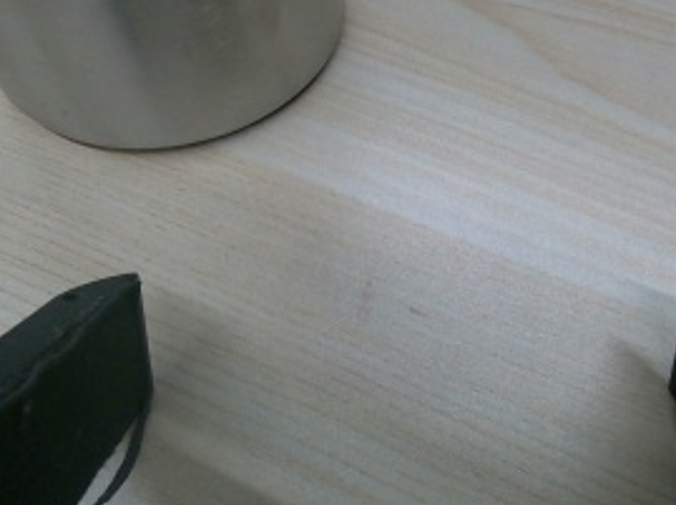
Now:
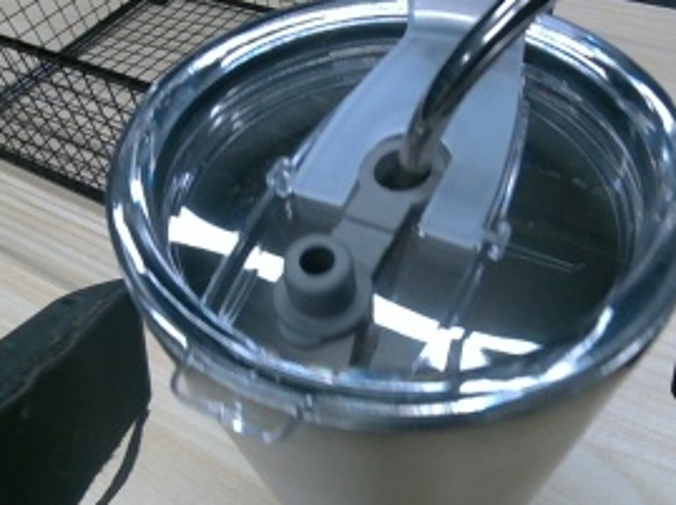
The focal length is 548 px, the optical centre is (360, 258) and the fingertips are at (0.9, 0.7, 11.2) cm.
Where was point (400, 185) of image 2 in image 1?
out of view
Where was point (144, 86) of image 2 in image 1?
out of view
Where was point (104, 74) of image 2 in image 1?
out of view
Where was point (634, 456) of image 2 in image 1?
[523, 6]
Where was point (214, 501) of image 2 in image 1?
out of view
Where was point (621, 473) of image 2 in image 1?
[501, 23]
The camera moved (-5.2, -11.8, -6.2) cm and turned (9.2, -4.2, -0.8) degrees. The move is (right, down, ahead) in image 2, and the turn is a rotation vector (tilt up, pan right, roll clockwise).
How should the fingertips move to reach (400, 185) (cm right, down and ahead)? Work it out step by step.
In image 1: out of view, so can't triangulate
Depth ≈ 9.5 cm
Right of the camera = (x - centre x) · depth / focal length = (400 - 360) · 9.5 / 548 = 0.7 cm
Down from the camera = (y - centre y) · depth / focal length = (185 - 258) · 9.5 / 548 = -1.3 cm
Offset = (right, down, depth) - fingertips = (0.7, -1.3, 9.5) - (0.9, 0.7, 11.2) = (-0.2, -2.0, -1.7) cm
Between the fingers? no
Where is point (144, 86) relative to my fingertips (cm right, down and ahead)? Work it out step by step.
In image 1: out of view, so can't triangulate
Depth ≈ 20.7 cm
Right of the camera = (x - centre x) · depth / focal length = (144 - 360) · 20.7 / 548 = -8.2 cm
Down from the camera = (y - centre y) · depth / focal length = (86 - 258) · 20.7 / 548 = -6.5 cm
Offset = (right, down, depth) - fingertips = (-8.2, -6.5, 20.7) - (0.9, 0.7, 11.2) = (-9.1, -7.2, 9.5) cm
Between the fingers? no
